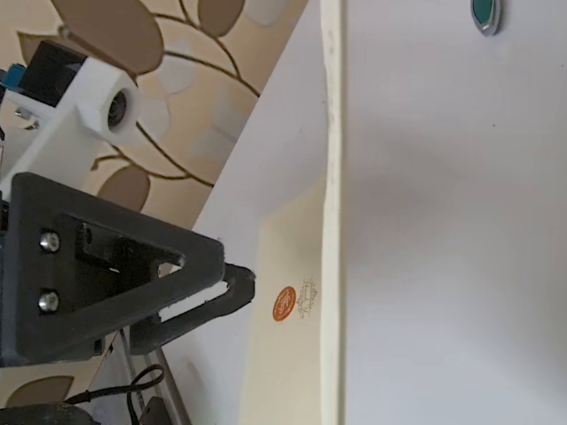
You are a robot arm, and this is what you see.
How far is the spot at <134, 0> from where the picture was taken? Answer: 63.6 centimeters.
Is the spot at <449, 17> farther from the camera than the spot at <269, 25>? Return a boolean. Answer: False
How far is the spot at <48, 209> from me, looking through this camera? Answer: 20.4 centimeters.
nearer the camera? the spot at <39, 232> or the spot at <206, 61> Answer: The spot at <39, 232>.
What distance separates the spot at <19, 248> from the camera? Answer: 19.4 centimeters.
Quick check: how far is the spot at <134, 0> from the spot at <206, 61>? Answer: 10.6 centimeters.
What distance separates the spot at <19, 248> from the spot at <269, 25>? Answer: 57.6 centimeters.
